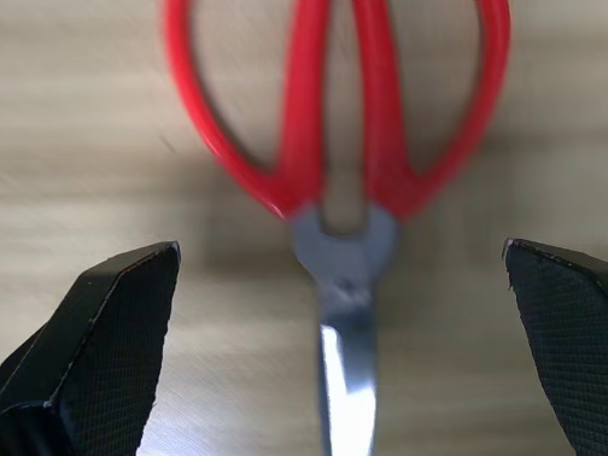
1. depth of the pivot seen at (345, 252)
Give it in cm.
11.9 centimetres
2. Depth to the spot at (415, 383), please. Give it in cm.
12.4 centimetres
3. Of the two, the spot at (156, 342) and the spot at (415, 256), which is closest to the camera?
the spot at (156, 342)
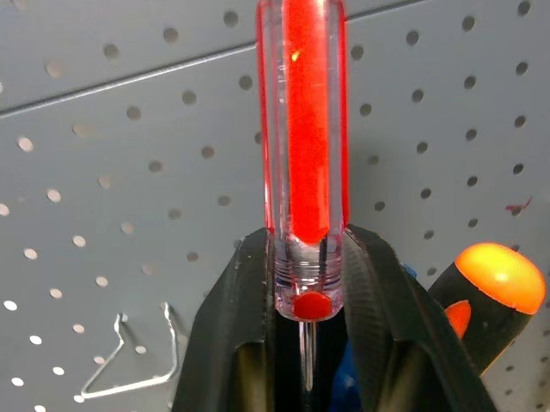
4. depth of the screwdriver seen at (302, 154)
Give it in cm.
8.4 centimetres
5. Depth to the spot at (443, 96), please. Give it in cm.
15.6 centimetres
6. Of the two, the spot at (292, 224) and the spot at (221, 37), which is closest to the camera?
the spot at (292, 224)
